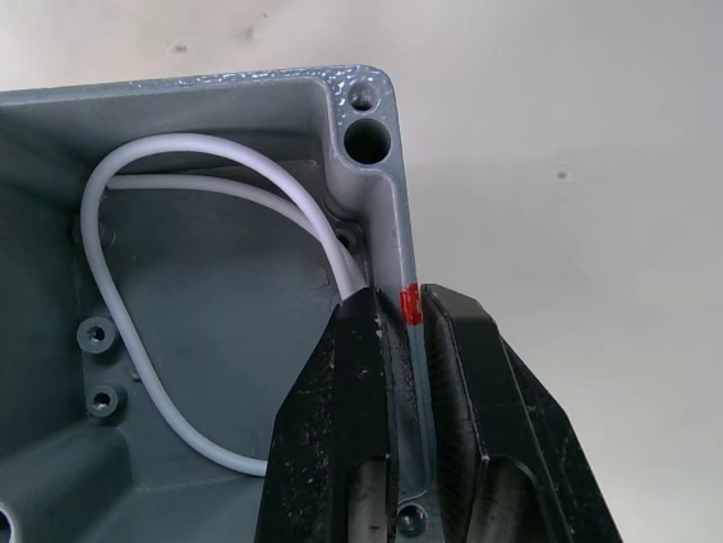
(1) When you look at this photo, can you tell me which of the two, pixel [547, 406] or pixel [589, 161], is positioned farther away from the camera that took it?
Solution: Pixel [589, 161].
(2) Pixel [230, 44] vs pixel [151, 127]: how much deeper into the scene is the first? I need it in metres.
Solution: 0.049 metres.
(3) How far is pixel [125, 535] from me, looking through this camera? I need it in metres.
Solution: 0.096 metres.
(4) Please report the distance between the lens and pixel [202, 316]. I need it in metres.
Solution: 0.112 metres.
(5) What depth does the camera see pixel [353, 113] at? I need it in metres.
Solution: 0.078 metres.
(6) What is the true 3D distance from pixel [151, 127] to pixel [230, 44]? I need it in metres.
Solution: 0.062 metres.
